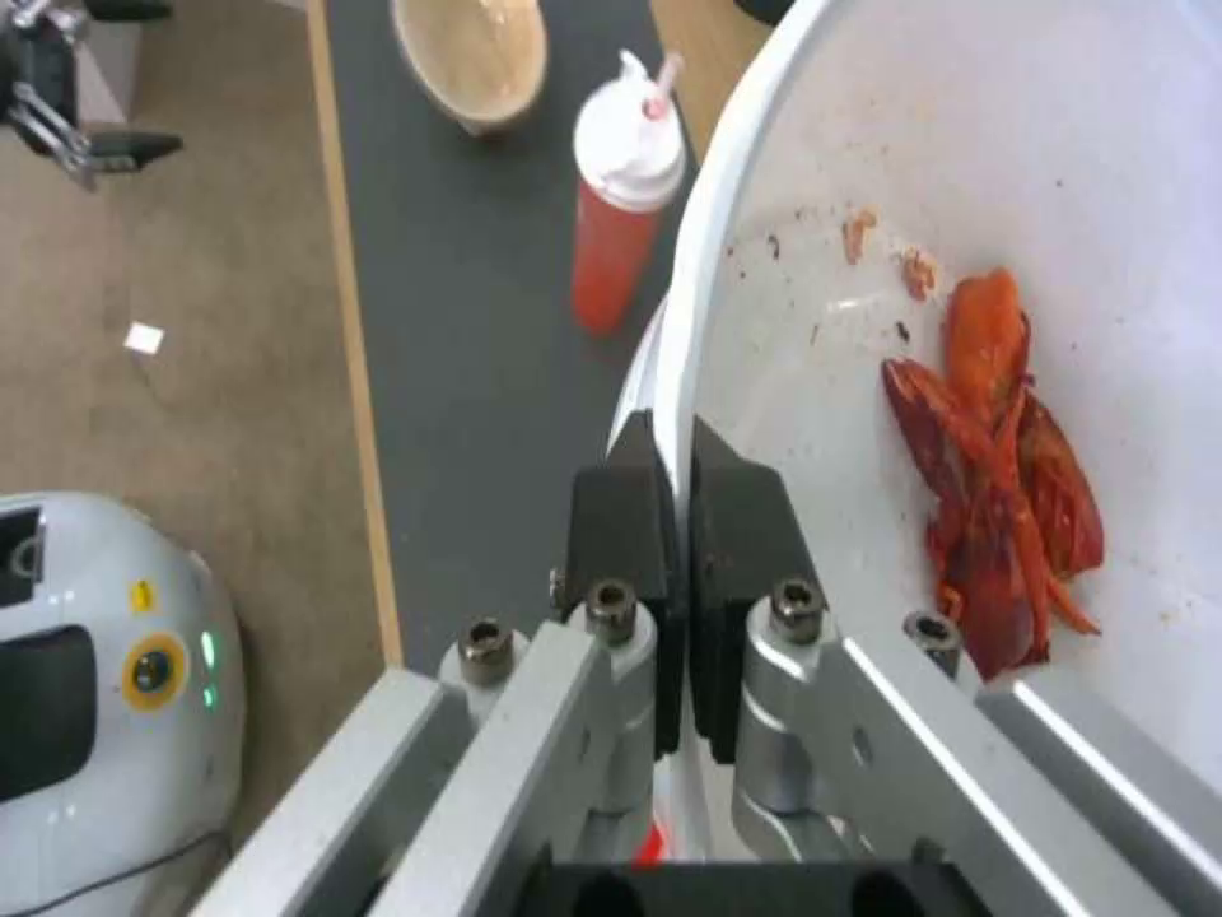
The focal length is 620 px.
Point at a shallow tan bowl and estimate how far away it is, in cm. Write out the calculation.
Location: (477, 52)
Edge pixels: (411, 67), (545, 67)
Size in the image = 545 - 411 = 134 px
Physical size ≈ 13.5 cm
Distance = focal length * physical size / size in the image = 620 * 13.5 / 134 = 62.5 cm
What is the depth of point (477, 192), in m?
0.67
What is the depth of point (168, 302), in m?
1.35
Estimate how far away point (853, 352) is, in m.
0.20
